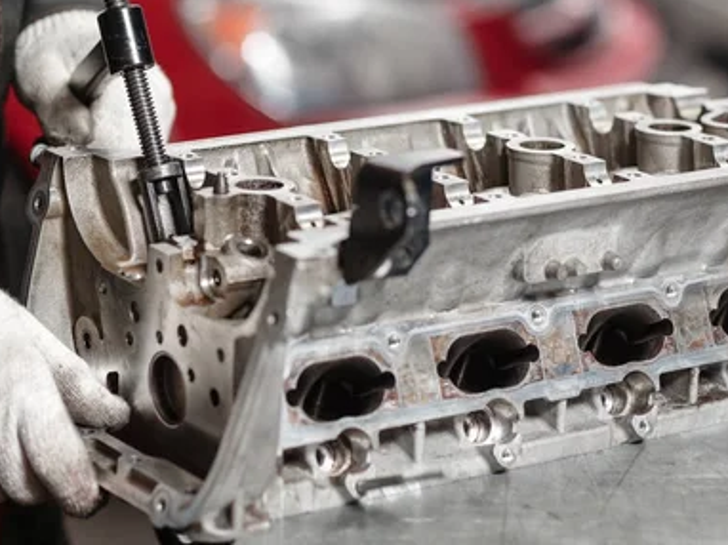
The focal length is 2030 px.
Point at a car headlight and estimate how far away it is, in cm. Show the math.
Location: (326, 40)
Opposite edges: (182, 21), (475, 60)
Size in the image = √((475 − 182)² + (60 − 21)²) = 296 px
Actual size ≈ 42.6 cm
Depth = focal length × actual size ÷ size in the image = 2030 × 42.6 ÷ 296 = 292.2 cm
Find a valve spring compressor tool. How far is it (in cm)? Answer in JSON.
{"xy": [136, 65], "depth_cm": 153.5}
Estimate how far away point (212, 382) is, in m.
1.401
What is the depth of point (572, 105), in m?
1.699
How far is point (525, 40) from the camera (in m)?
3.137
